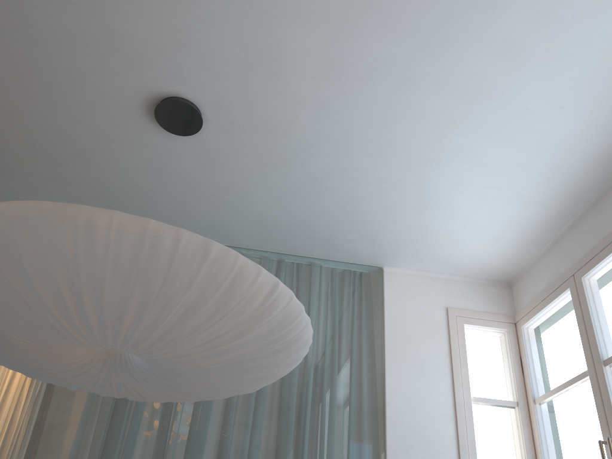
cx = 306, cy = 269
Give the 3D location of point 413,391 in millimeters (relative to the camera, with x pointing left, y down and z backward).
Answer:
(-679, 767, -3325)

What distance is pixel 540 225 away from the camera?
10.6 ft

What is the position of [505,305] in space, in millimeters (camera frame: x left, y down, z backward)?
(-1418, 259, -3760)

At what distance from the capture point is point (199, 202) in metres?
3.26

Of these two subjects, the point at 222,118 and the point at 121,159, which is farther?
the point at 121,159

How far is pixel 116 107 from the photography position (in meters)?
2.64

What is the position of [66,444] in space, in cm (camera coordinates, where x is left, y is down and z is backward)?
(129, 95, -286)

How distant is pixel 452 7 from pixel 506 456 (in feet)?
99.2

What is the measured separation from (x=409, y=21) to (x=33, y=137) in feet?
6.73

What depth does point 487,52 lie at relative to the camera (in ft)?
7.36

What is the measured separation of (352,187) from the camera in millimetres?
3049

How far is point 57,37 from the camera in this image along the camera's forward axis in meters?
2.32

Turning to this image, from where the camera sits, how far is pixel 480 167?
2.84 m

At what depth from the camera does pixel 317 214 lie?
329 cm

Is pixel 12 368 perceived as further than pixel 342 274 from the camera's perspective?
No

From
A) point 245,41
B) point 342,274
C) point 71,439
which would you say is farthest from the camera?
point 342,274

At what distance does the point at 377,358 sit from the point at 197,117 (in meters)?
1.83

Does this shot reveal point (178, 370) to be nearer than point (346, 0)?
Yes

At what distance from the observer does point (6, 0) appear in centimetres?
218

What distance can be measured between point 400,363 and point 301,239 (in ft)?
3.40

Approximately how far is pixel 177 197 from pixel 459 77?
176 cm

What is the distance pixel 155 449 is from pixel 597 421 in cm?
2783

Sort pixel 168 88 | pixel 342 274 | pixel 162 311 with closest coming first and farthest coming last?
pixel 162 311, pixel 168 88, pixel 342 274
